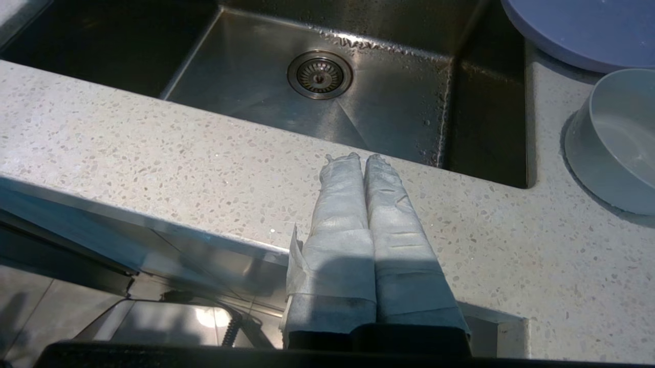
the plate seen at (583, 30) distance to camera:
314 mm
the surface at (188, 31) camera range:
602 mm
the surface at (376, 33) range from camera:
633 mm
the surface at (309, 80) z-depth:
606 mm
